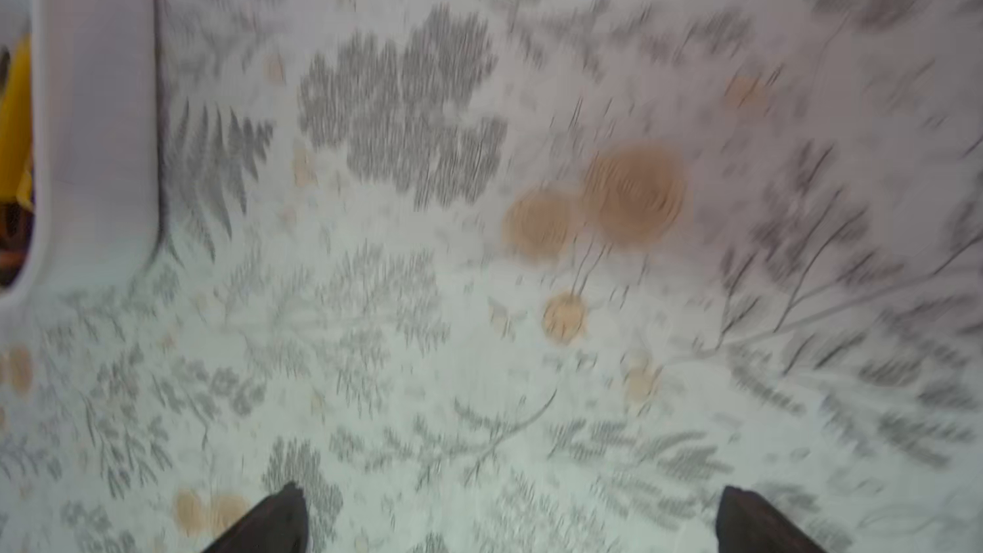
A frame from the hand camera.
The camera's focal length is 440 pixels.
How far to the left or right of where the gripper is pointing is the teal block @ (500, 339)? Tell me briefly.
I can't spot any teal block.

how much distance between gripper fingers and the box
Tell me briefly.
From the fingertips, the distance to the box comes to 31.5 cm.

